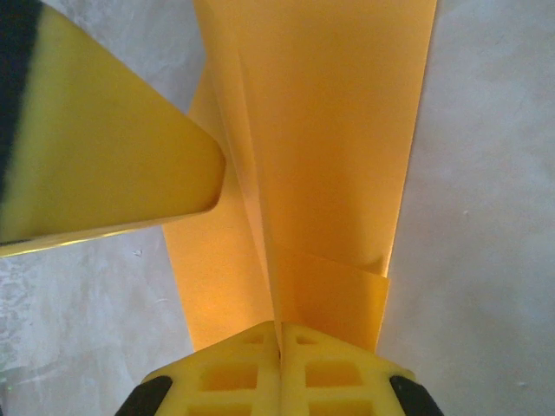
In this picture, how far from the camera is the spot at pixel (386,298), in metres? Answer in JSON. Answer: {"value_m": 0.084}
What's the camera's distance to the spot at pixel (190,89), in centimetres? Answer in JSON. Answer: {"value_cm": 16.2}
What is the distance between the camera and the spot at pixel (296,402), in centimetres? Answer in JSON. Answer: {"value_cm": 5.6}
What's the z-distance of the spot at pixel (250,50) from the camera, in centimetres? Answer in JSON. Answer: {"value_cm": 12.8}
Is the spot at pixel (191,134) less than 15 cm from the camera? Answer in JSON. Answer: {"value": true}
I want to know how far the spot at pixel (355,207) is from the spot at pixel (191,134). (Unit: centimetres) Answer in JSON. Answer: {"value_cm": 4.7}
